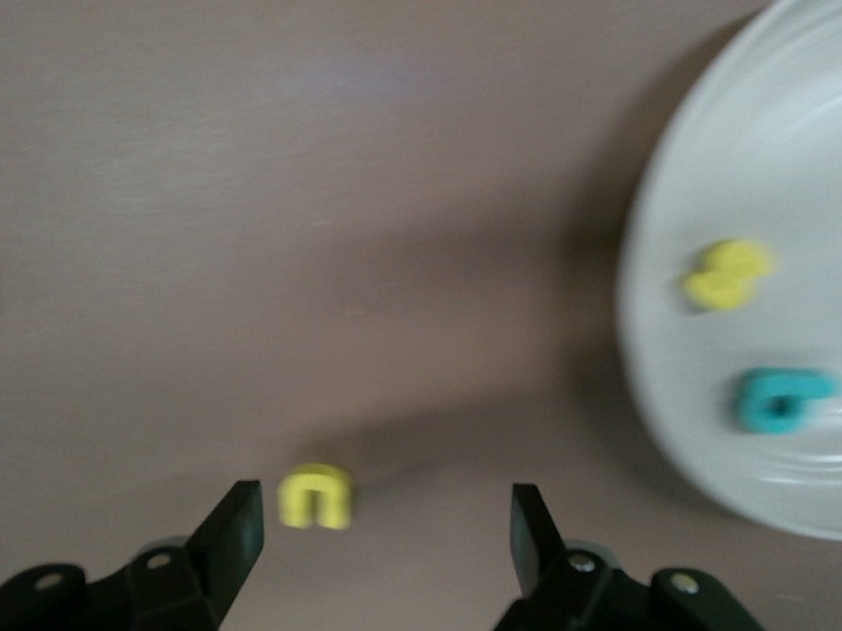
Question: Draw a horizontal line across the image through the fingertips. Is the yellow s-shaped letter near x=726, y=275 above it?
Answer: yes

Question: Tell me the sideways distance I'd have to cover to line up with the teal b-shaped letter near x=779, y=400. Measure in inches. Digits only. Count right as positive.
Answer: +5.7

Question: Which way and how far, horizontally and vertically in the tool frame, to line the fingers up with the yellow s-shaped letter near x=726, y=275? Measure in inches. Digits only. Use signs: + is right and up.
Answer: [+4.5, +2.9]

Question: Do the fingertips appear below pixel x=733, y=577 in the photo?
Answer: no

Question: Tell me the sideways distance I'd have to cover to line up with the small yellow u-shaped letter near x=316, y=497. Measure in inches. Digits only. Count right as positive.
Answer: -1.3

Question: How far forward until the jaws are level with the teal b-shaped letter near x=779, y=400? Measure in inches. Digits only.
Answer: 1.1

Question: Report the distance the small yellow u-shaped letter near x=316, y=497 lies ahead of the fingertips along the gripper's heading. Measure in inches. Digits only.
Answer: 1.5

